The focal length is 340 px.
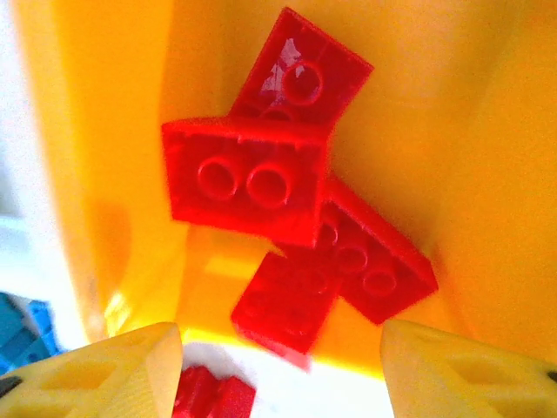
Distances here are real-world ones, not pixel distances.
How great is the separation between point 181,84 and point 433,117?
0.090 m

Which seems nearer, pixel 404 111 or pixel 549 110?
pixel 549 110

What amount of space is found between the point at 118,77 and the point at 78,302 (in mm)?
58

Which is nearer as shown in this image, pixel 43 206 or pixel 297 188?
pixel 43 206

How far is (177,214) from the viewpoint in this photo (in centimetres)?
11.0

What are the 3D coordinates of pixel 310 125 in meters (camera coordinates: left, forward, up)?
(-0.011, 0.105, 0.026)

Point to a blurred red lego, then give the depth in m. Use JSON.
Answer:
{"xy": [287, 300], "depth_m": 0.119}

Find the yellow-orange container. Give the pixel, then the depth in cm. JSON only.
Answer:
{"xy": [486, 173], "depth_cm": 11.5}

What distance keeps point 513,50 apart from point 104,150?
126 mm

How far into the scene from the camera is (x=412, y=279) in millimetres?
129

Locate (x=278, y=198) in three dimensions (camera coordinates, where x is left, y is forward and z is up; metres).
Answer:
(-0.001, 0.097, 0.003)

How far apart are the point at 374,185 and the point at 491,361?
83mm

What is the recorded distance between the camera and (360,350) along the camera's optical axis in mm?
134

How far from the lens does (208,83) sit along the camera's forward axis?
12.2 cm

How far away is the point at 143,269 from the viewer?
10.7 cm

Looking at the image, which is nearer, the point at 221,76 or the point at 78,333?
the point at 78,333

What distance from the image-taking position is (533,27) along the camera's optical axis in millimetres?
102

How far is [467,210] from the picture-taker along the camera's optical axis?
4.89 inches

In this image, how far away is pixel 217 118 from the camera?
4.47 inches
